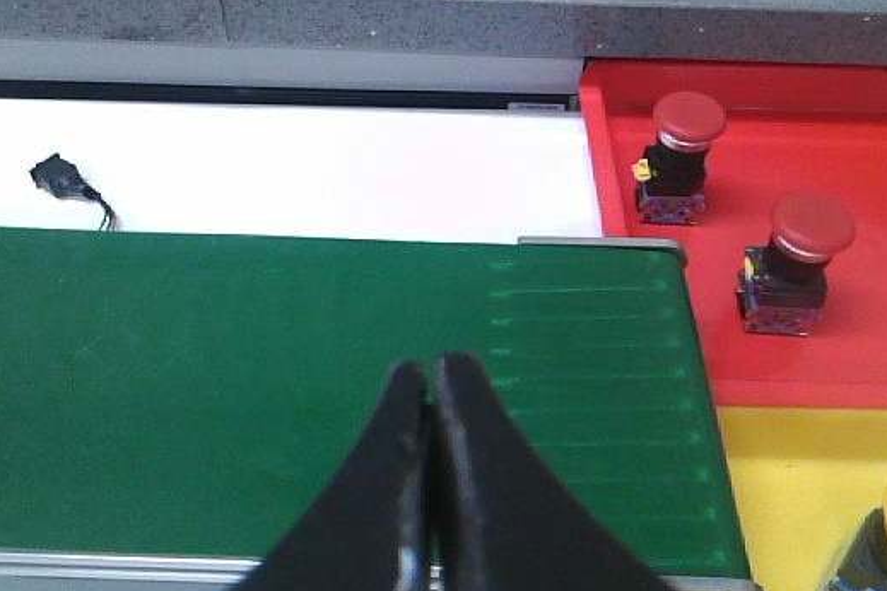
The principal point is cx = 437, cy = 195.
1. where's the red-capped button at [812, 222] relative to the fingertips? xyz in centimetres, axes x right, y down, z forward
(17.6, -1.9, 27.8)
